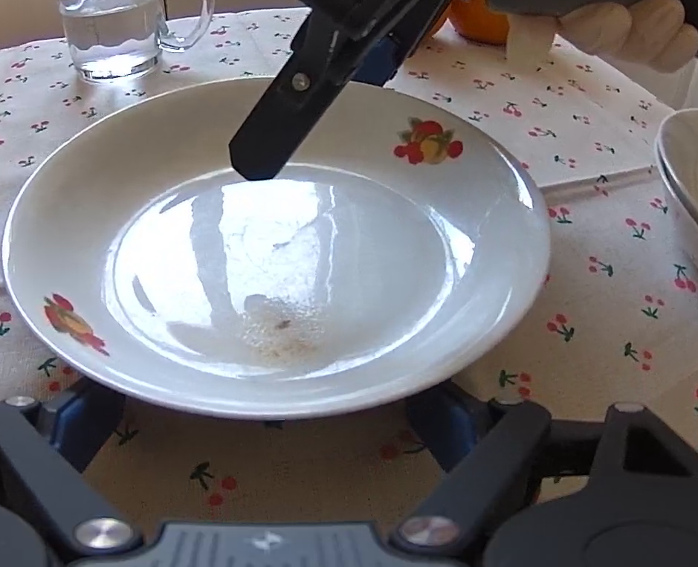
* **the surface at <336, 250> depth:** 19.0 centimeters
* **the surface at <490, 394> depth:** 16.7 centimeters
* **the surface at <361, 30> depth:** 12.4 centimeters
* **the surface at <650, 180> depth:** 27.0 centimeters
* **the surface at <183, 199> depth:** 19.8 centimeters
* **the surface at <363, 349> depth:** 16.3 centimeters
